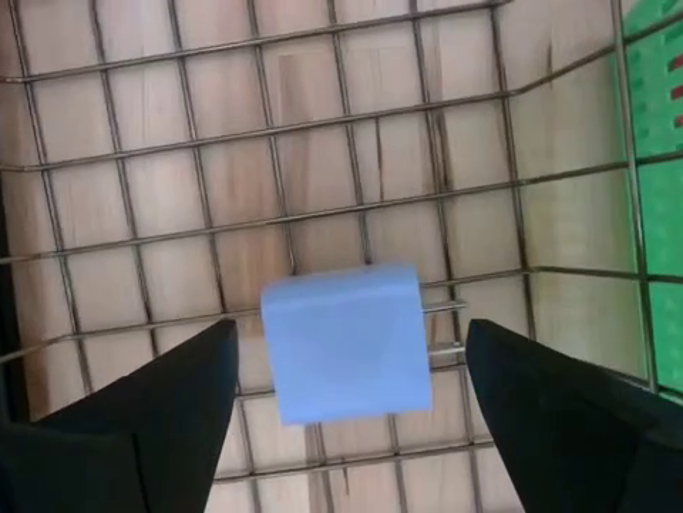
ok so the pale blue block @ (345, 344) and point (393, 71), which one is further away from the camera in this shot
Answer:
Point (393, 71)
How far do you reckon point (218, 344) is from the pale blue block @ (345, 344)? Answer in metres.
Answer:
0.047 metres
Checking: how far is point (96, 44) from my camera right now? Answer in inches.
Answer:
5.7 inches
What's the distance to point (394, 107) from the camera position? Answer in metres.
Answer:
0.152 metres
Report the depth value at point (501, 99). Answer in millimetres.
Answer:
154 millimetres
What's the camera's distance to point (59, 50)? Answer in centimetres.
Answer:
14.3 centimetres
